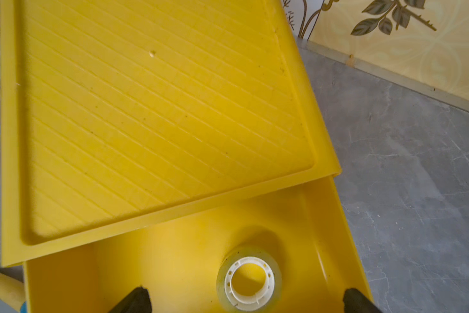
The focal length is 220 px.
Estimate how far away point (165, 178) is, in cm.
11.6
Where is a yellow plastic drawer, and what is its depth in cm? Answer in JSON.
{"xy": [162, 120], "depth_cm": 12.3}
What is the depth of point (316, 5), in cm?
37.0
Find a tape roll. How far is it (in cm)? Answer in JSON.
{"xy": [247, 305], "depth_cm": 15.4}
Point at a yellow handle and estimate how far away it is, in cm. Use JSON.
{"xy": [7, 288], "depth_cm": 28.1}
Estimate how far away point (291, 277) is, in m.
0.171
